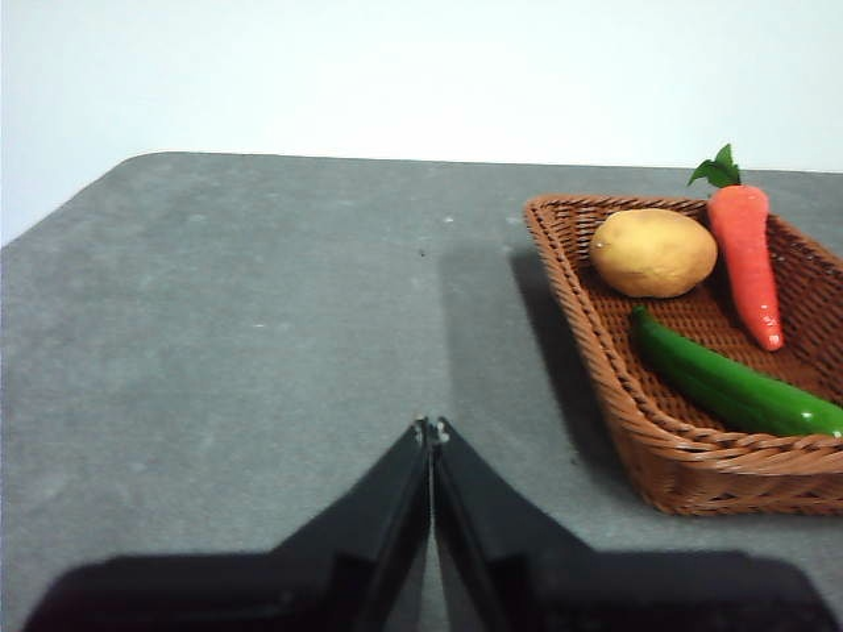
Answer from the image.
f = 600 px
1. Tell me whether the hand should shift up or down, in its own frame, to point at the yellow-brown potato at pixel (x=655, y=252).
Down
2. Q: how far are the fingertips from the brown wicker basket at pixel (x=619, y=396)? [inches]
5.9 inches
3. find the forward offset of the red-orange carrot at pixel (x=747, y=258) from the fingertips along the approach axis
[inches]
10.9 inches
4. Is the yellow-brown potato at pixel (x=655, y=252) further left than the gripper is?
No
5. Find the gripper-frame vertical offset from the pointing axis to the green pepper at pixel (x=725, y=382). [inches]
Down by 2.6 inches
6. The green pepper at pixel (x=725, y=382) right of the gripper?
Yes
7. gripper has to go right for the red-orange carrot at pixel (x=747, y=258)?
Yes
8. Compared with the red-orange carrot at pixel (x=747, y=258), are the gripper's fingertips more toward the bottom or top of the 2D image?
Bottom
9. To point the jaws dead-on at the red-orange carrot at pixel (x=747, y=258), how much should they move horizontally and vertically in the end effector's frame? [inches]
Right by 8.3 inches, down by 1.3 inches
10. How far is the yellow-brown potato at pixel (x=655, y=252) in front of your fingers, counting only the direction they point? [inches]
10.3 inches
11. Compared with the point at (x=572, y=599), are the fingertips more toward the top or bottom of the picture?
Top
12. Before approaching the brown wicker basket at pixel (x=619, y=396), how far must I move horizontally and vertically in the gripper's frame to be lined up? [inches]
Right by 3.2 inches, down by 2.0 inches
